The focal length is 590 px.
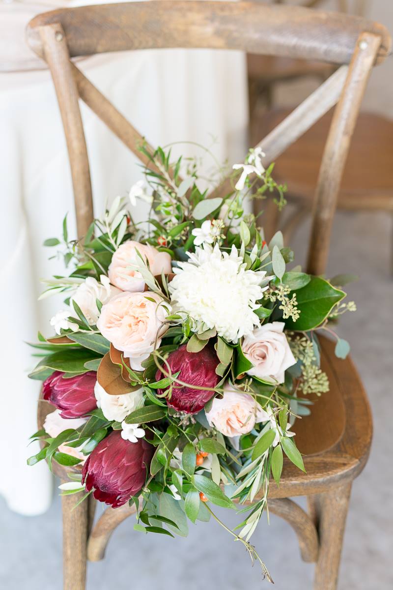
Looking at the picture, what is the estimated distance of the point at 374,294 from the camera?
5.79ft

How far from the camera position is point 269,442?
57cm

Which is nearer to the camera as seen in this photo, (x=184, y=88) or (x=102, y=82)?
(x=102, y=82)

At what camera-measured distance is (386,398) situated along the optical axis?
1.41 m

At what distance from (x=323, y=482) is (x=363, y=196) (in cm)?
89

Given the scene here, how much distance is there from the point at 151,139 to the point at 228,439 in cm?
64

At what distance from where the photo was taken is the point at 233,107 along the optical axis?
157 centimetres

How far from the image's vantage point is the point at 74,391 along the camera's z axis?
0.61m

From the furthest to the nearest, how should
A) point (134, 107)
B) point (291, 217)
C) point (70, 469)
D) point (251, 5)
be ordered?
point (291, 217), point (134, 107), point (251, 5), point (70, 469)

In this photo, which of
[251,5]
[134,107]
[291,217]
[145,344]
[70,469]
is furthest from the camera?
[291,217]

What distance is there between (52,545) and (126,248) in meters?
0.71

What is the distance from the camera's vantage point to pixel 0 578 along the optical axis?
1.03m

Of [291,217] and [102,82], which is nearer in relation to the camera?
[102,82]

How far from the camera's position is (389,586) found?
1.03 m

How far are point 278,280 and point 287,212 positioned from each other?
1.57 metres

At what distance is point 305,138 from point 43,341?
4.08 feet

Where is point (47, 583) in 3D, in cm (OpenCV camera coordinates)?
(-26, 50, 102)

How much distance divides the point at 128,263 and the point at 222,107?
0.90 m

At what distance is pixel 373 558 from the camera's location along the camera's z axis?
3.53ft

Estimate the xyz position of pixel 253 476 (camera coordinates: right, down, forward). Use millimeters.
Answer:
(58, 183, 593)

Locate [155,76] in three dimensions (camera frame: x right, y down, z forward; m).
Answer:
(-0.07, -0.39, 1.05)

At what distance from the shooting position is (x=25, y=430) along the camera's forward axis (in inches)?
38.7

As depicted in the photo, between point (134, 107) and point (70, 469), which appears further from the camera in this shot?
point (134, 107)
